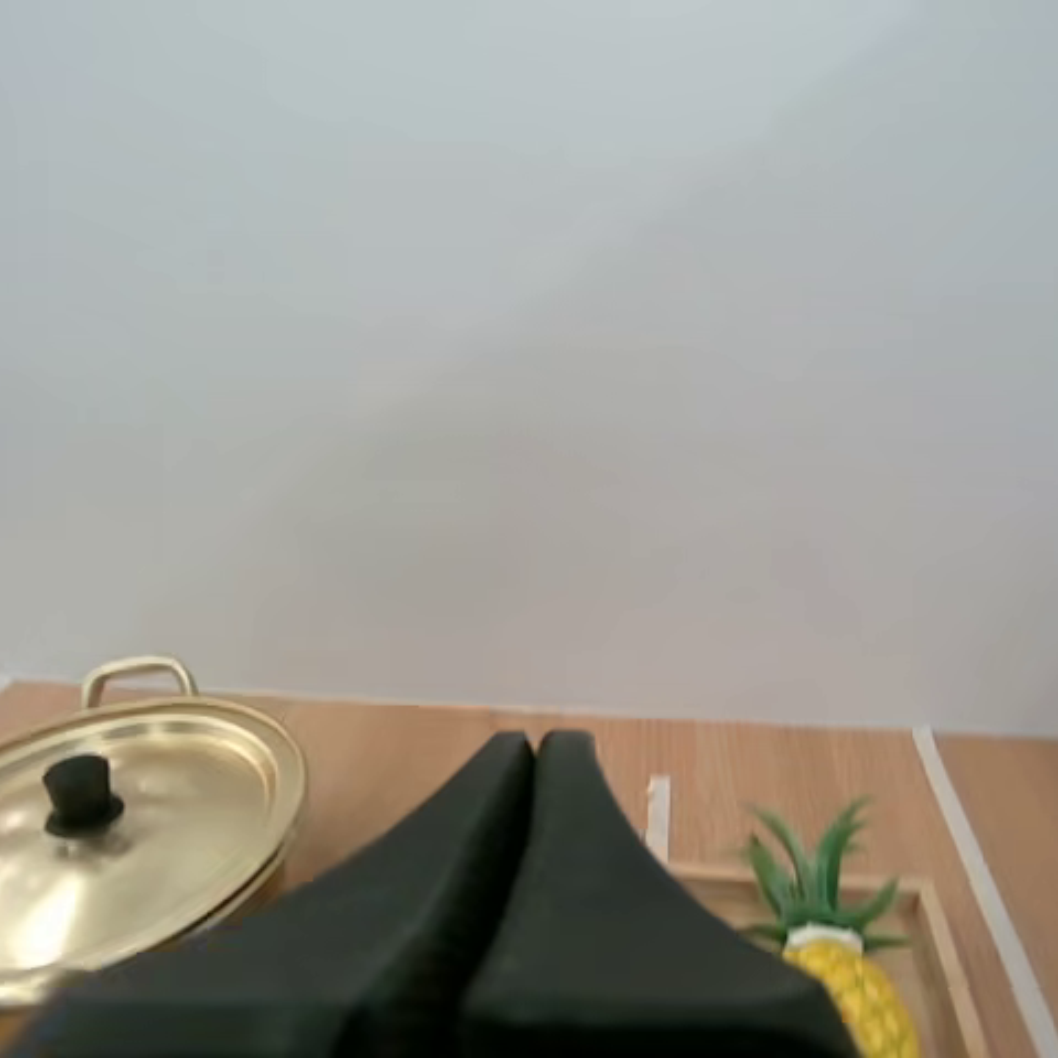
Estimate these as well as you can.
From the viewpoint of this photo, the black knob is 13 inches away.
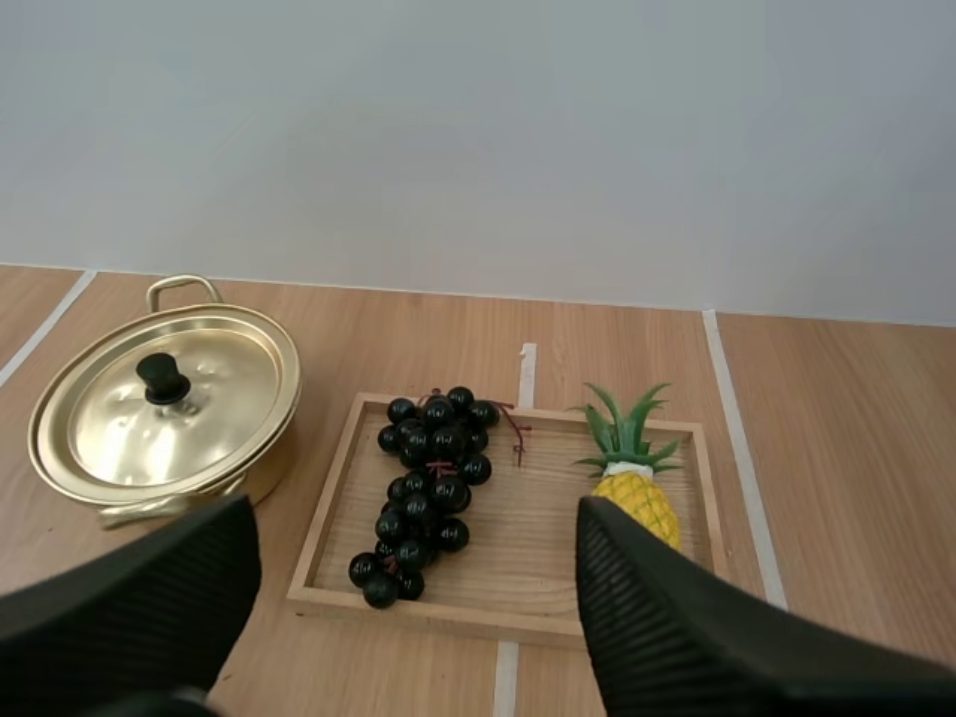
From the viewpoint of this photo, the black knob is 14 inches away.
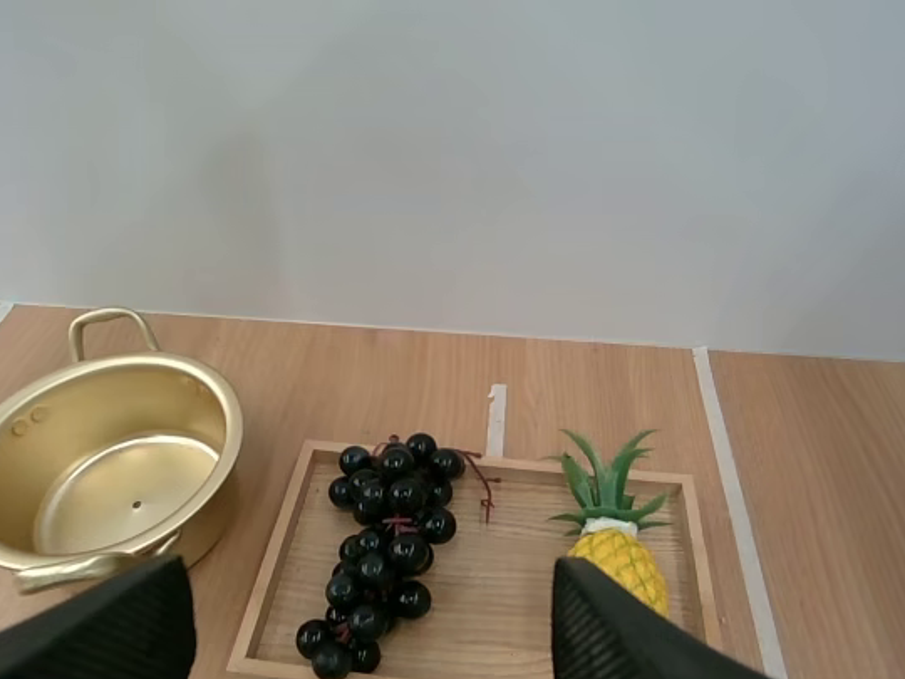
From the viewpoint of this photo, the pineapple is 14 inches away.
